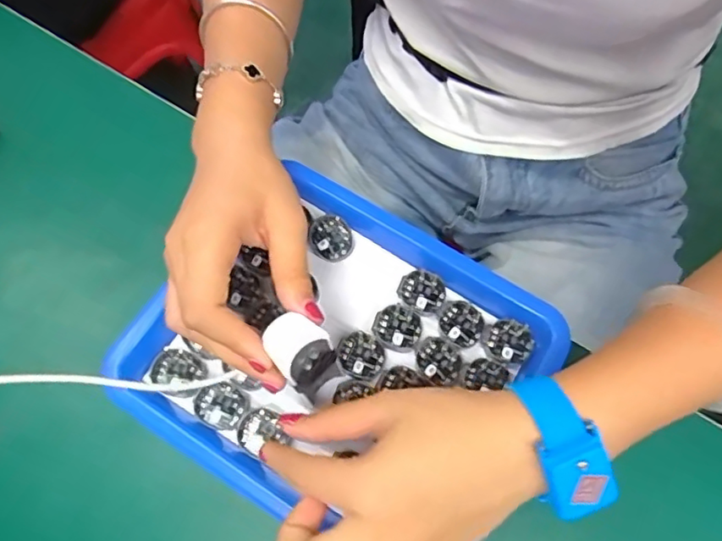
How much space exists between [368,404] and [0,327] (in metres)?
0.24

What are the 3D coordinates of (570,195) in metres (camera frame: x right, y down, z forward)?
(0.161, -0.058, 0.430)

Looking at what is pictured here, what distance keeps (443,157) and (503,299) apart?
0.485 ft

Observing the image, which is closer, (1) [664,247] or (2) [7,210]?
(2) [7,210]

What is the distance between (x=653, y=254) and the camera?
0.47 meters

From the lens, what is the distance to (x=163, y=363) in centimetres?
33.7

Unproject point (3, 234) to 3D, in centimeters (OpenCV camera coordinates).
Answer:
(-23.4, -2.4, 38.8)

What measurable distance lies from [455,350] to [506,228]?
0.18m

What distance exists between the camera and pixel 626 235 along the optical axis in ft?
1.48

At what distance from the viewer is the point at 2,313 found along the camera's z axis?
1.194ft

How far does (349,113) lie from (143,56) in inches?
17.05

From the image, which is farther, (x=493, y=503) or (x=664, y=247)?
(x=664, y=247)

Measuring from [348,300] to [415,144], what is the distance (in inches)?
6.49

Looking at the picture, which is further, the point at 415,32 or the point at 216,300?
the point at 415,32

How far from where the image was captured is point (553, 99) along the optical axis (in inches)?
14.97

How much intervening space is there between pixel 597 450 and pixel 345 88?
388 mm

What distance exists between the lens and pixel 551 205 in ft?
1.41

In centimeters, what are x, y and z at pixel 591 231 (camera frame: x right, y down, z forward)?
(18.7, -3.2, 45.4)

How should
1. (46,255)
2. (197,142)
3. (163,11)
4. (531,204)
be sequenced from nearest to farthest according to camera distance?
(197,142) < (46,255) < (531,204) < (163,11)

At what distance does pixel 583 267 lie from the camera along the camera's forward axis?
44.2 cm

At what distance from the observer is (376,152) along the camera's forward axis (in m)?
0.49

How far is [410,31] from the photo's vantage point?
0.40 m

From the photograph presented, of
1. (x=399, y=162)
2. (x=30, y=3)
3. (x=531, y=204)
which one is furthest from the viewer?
(x=30, y=3)
